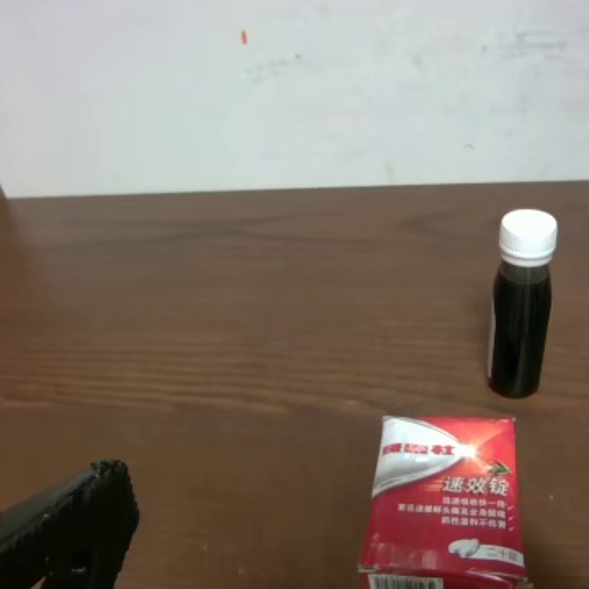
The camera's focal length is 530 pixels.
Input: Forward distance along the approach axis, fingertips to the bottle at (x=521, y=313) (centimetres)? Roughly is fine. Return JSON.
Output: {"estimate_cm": 19}
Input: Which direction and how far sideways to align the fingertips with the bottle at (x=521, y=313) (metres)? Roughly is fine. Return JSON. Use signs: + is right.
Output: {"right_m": 0.08}
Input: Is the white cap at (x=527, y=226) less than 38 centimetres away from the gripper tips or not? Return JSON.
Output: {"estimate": true}
